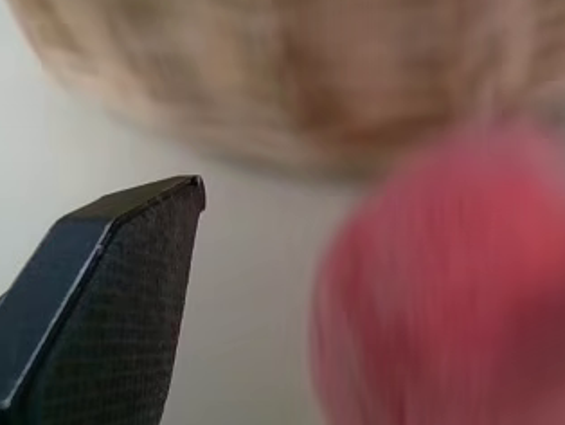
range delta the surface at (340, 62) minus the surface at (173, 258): 0.04 metres
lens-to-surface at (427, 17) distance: 0.13 metres
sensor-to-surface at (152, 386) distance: 0.09 metres
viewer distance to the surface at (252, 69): 0.14 metres
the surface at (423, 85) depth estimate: 0.14 metres
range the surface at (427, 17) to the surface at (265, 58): 0.03 metres
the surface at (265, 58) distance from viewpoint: 0.14 metres
